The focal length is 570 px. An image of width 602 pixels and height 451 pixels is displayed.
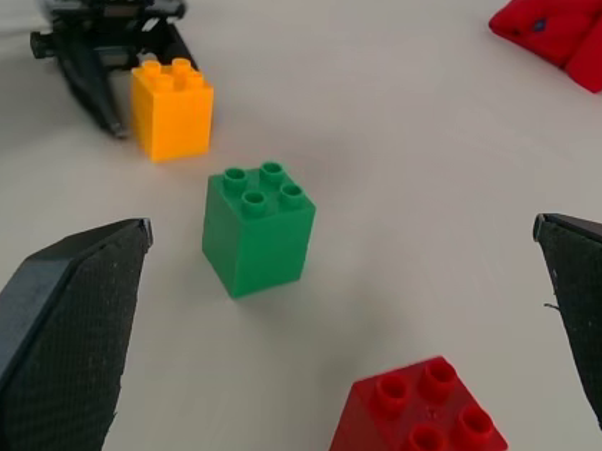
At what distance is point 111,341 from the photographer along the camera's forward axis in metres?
0.084

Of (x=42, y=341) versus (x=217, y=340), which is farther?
(x=217, y=340)

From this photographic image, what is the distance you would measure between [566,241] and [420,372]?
3.14 inches

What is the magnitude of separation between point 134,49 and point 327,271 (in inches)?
7.26

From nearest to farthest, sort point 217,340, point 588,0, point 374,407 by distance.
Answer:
point 374,407 < point 217,340 < point 588,0

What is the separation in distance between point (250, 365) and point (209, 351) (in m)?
0.015

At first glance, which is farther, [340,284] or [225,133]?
[225,133]

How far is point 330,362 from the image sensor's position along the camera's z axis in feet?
0.691

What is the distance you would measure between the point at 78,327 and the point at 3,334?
0.035 ft

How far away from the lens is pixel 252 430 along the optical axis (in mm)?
184

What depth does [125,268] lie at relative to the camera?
0.092 meters

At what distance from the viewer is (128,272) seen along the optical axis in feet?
0.307

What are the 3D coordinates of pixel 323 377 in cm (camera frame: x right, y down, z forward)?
(0.8, 5.4, 20.5)

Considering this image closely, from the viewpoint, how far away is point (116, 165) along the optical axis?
282 mm

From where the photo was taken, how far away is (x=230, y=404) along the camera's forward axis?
0.624 feet

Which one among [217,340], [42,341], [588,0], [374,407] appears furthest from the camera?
[588,0]

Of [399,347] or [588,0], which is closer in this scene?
[399,347]

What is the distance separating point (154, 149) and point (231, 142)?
48 millimetres

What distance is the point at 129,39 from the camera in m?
0.328

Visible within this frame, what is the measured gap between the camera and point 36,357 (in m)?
0.063

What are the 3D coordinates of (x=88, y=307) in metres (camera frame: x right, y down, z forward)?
(-0.028, 0.011, 0.077)

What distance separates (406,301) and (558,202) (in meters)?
0.142

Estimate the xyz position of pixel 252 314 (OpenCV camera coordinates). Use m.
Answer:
(-0.018, 0.034, 0.223)
